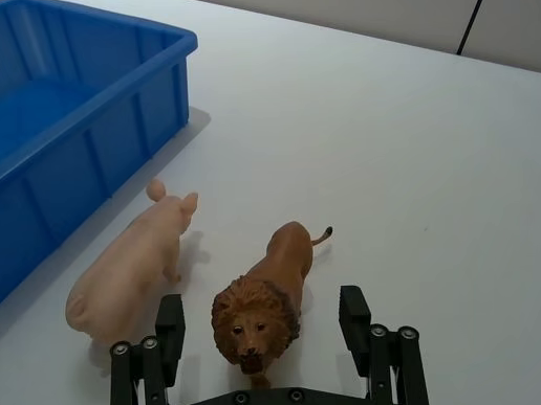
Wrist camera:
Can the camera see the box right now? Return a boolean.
true
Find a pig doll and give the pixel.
<131, 272>
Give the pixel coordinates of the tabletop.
<420, 156>
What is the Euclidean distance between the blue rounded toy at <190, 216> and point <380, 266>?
not visible
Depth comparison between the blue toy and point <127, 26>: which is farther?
not in frame
